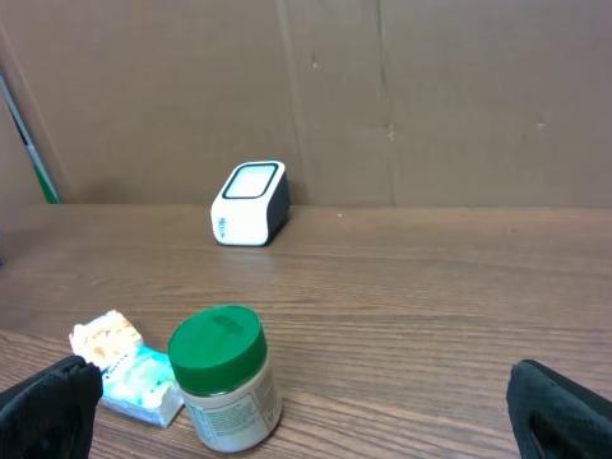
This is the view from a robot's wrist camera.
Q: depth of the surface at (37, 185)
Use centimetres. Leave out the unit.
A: 101.7
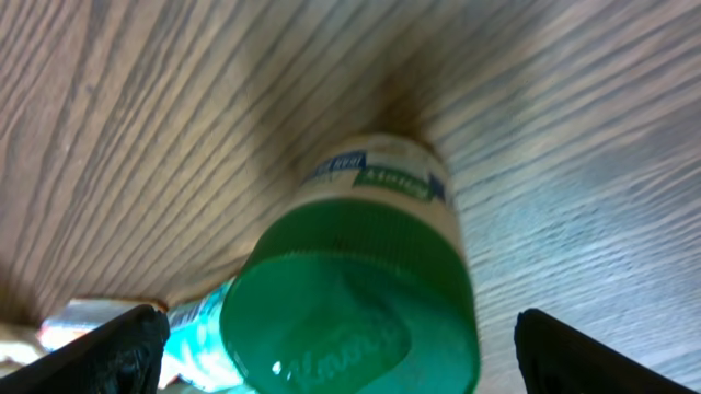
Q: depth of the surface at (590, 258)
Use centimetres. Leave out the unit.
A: 15.4
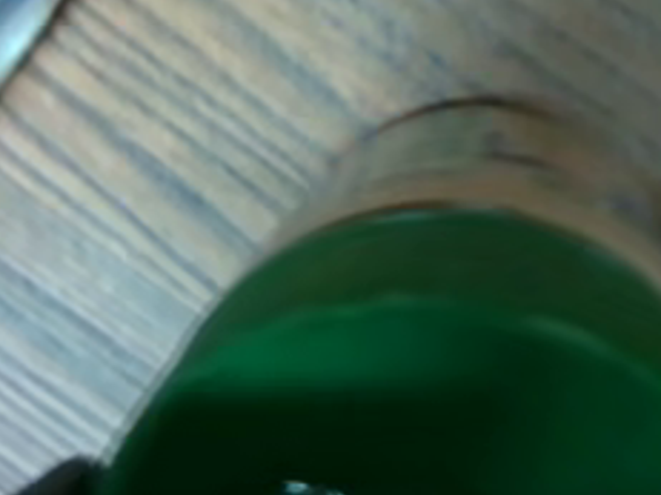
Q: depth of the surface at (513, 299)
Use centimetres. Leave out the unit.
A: 7.5
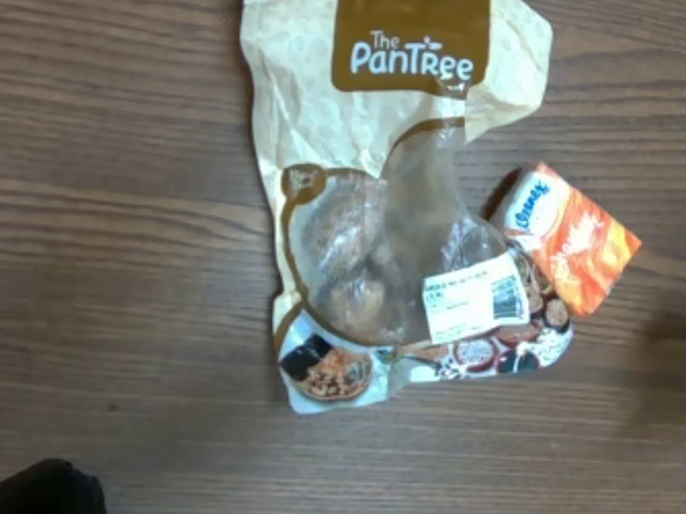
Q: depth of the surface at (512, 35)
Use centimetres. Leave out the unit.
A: 29.9
